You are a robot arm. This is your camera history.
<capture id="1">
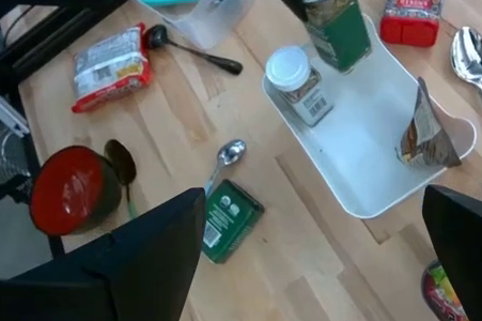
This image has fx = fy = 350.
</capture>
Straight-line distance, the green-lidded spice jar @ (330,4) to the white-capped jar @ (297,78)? 7.5 cm.
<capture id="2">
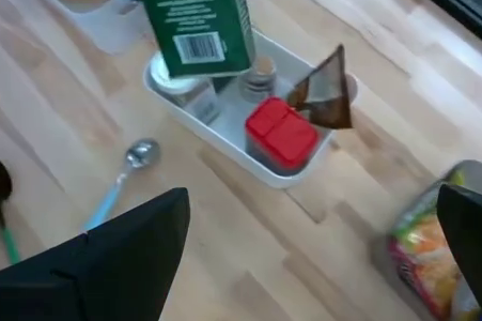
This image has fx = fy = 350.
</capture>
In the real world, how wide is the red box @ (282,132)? 7.0 cm.
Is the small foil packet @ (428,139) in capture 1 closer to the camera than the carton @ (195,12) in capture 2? No.
